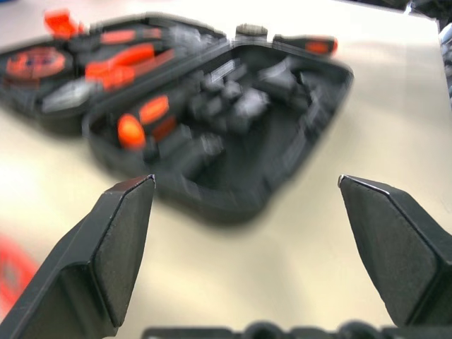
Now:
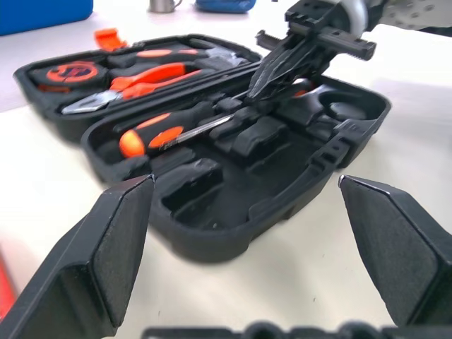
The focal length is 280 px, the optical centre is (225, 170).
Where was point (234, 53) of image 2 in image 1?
[197, 30]
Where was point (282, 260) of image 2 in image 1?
[297, 217]
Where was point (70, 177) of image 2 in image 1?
[74, 171]
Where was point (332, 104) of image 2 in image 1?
[301, 74]
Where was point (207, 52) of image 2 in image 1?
[171, 30]
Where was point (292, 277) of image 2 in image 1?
[309, 228]
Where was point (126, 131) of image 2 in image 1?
[120, 118]
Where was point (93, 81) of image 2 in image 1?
[64, 69]
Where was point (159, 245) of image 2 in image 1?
[187, 221]
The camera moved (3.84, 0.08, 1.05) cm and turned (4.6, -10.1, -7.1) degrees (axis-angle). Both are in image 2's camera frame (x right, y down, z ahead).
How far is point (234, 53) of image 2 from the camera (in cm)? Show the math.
Match in image 1: (197, 30)
Lens distortion: small
Without the rotation = (197, 30) rotated by (-4.6, 10.1, 7.1) degrees = (262, 57)
Parallax in x = 262 - 234 = 28 px
Pixels from centre = 262 - 225 = 37 px
Depth = (focal length * move right - pixels from centre * move ahead) / parallax = (280 * 3.84 - 37 * 1.05) / 28 = (1075.2 - 38.85) / 28 = 1036.35 / 28 = 37.0 cm
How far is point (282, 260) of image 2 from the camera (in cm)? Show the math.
Match in image 1: (297, 217)
Lens distortion: small
Without the rotation = (297, 217) rotated by (-4.6, 10.1, 7.1) degrees = (346, 257)
Parallax in x = 346 - 282 = 64 px
Pixels from centre = 346 - 225 = 121 px
Depth = (focal length * move right - pixels from centre * move ahead) / parallax = (280 * 3.84 - 121 * 1.05) / 64 = (1075.2 - 127.05) / 64 = 948.15 / 64 = 14.8 cm
